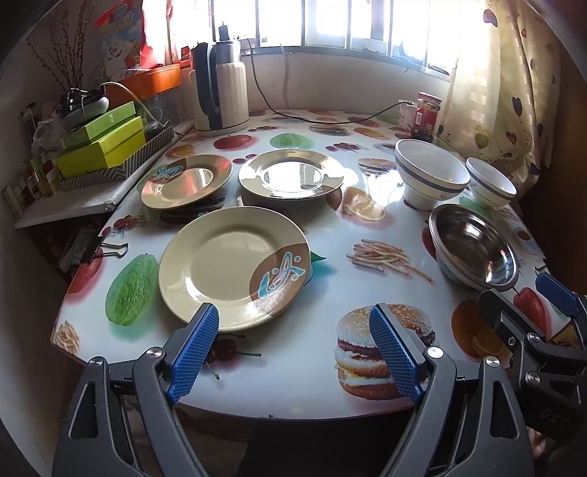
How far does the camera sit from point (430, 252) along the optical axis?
22.4 centimetres

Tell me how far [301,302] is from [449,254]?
143 mm

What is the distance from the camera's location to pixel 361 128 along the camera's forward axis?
0.509 meters

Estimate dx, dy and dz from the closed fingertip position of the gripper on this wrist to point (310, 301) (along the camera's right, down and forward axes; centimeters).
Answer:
(1.6, 1.2, 5.8)

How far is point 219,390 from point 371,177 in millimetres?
338

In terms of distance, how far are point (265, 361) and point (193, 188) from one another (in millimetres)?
259

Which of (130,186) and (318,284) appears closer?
(318,284)

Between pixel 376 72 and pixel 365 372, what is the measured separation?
0.783m

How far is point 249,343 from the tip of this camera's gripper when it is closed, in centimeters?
6.2

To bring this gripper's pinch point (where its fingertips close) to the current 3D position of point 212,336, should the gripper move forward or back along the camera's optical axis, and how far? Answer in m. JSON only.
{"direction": "back", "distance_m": 0.029}

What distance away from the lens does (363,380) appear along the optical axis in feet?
0.460

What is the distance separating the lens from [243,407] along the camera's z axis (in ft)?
0.420

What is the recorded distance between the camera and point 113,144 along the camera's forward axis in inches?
13.03

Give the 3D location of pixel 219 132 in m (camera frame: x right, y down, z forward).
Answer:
(-0.169, -0.268, 0.463)

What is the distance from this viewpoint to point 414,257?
21.9 cm

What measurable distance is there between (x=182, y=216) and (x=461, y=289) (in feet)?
1.130

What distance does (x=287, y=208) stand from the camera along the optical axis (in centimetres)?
27.2

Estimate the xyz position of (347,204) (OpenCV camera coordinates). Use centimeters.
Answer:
(7.0, -5.3, 27.8)

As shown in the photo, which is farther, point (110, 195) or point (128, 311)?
point (110, 195)

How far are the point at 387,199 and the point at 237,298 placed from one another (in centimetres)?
23.5

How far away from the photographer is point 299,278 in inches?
7.48

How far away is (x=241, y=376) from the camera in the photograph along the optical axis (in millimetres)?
144

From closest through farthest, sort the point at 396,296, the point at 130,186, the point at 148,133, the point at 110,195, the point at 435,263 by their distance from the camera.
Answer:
the point at 396,296 → the point at 435,263 → the point at 110,195 → the point at 130,186 → the point at 148,133

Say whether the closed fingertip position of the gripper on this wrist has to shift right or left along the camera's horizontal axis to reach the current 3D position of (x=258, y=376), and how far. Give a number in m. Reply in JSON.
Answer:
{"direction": "left", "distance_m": 0.024}

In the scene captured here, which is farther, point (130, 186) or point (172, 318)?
point (130, 186)

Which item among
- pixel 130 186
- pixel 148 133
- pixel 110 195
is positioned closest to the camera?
pixel 110 195

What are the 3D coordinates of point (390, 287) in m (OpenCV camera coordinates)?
(0.093, 0.038, 0.196)
